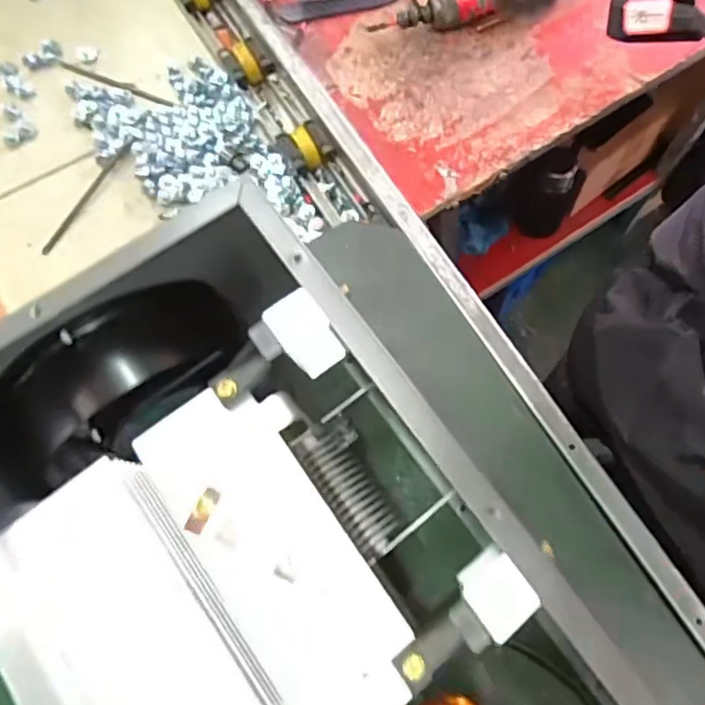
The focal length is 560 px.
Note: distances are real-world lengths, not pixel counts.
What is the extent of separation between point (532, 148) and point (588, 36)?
0.628 ft

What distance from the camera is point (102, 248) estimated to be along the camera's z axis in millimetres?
706

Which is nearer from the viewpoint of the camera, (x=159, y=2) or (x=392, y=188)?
(x=392, y=188)

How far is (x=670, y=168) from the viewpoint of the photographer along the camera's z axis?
1.11 m

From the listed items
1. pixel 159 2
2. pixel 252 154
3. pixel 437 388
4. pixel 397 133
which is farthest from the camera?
pixel 159 2

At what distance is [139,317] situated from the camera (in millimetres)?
417

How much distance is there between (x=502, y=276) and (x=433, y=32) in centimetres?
53.7

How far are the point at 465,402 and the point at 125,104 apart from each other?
57.3 centimetres

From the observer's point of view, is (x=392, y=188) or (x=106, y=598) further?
(x=392, y=188)

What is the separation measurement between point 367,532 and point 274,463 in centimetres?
10.9

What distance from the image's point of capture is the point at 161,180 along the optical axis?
707mm

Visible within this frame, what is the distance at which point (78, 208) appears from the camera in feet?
2.38

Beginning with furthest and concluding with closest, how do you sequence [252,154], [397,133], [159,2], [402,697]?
[159,2] > [252,154] > [397,133] > [402,697]

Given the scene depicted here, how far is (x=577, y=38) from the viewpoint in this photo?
62.1 centimetres

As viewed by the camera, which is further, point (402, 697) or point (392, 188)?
point (392, 188)

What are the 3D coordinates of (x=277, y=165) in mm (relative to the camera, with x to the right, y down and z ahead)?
(-85, -235, 692)

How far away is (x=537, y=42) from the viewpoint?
62.5 cm

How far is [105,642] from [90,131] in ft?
2.05

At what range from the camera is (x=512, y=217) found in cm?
103.4

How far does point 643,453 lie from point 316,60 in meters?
0.57

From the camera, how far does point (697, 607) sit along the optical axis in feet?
1.47

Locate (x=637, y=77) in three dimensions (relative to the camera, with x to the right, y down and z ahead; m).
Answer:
(0.343, -0.332, 0.589)

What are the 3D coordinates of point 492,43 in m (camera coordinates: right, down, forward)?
(0.175, -0.381, 0.629)
